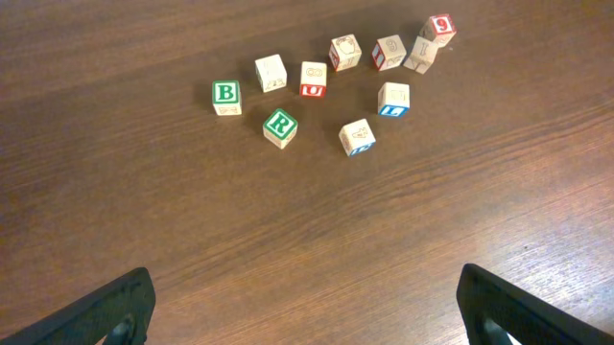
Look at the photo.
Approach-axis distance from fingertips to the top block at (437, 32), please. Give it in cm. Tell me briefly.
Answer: 37.8 centimetres forward.
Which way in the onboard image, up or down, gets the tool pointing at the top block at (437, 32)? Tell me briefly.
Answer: It's up.
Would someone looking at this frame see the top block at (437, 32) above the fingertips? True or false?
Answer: True.
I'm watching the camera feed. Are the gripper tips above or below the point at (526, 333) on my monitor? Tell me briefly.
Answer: In the frame, the gripper tips are above the point at (526, 333).
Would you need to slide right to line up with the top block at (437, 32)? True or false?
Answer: True
